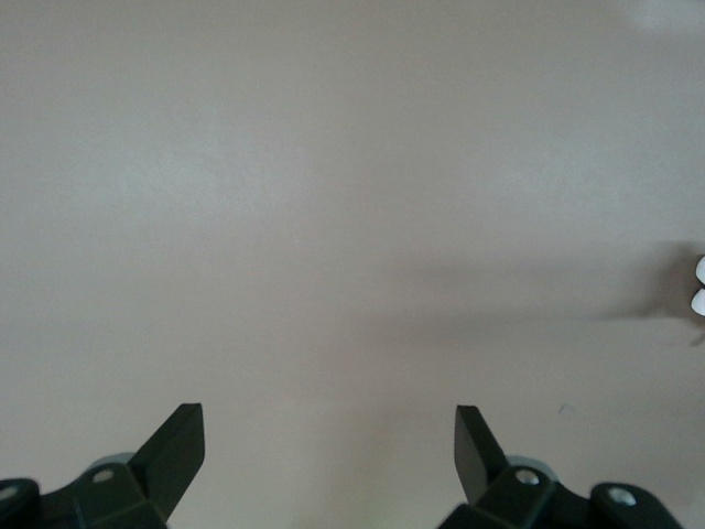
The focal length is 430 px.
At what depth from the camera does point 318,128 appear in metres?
0.597

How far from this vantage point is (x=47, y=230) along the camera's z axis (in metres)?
0.595

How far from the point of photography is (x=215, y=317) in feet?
2.051

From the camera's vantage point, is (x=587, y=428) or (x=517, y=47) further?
(x=587, y=428)

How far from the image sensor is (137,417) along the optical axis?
63.8 cm

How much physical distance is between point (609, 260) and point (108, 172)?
2.444 feet

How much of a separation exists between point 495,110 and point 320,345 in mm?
426

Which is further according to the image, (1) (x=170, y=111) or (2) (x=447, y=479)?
(2) (x=447, y=479)

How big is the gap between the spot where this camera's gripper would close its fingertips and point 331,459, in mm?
553

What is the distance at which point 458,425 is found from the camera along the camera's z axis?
6.42 inches

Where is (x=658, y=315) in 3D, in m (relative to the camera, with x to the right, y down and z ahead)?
(0.475, 0.073, 0.665)

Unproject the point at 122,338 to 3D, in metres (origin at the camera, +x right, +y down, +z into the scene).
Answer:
(-0.341, 0.102, 0.621)

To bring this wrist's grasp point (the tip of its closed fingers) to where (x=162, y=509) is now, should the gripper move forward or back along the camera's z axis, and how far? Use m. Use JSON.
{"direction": "back", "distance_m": 0.044}

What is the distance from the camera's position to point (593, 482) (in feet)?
2.278

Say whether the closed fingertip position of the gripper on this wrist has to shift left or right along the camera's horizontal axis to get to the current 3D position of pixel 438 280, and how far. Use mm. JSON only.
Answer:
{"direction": "right", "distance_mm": 134}

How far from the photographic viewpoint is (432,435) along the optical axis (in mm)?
669

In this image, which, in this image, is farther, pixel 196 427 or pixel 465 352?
pixel 465 352

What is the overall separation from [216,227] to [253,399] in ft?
0.863

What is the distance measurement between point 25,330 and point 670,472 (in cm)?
103.0

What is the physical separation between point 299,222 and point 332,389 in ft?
0.845

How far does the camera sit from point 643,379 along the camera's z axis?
26.66 inches

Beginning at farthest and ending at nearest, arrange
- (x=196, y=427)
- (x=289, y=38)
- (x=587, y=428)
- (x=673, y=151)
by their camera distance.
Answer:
(x=587, y=428), (x=673, y=151), (x=289, y=38), (x=196, y=427)

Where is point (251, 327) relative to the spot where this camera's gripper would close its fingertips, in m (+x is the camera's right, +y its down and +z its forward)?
(-0.144, 0.024, 0.466)

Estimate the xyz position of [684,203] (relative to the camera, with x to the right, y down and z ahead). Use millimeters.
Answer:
(500, -100, 644)

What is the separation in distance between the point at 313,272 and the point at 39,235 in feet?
1.274

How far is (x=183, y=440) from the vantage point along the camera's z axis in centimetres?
13.6

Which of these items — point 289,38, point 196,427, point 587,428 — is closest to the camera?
point 196,427
